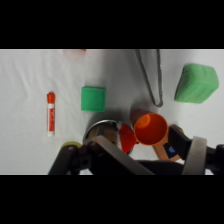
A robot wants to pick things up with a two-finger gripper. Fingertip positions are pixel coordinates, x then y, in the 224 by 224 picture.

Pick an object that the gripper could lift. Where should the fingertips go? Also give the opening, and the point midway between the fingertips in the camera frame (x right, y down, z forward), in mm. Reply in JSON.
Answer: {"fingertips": [[44, 114], [59, 115]], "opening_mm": 38, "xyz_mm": [-168, 4, 335]}

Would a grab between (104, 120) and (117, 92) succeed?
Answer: No

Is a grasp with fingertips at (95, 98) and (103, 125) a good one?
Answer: No

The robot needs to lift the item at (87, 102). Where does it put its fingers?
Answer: [[78, 97], [109, 99]]

